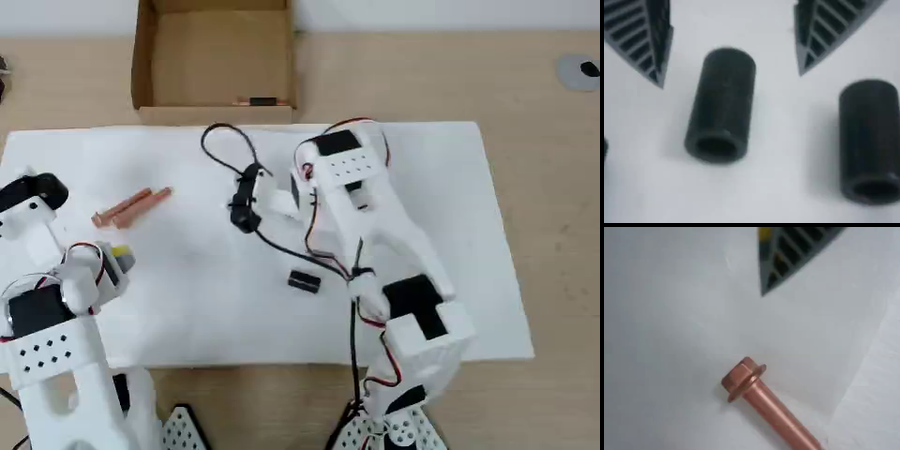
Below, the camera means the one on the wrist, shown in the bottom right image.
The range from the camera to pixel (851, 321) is 0.198 meters.
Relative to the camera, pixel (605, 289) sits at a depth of 0.192 meters.
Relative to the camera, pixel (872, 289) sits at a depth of 0.197 meters.
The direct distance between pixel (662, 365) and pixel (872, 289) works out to 0.194 meters.
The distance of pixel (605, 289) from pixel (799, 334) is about 0.173 meters.
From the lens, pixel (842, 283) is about 0.197 meters away.
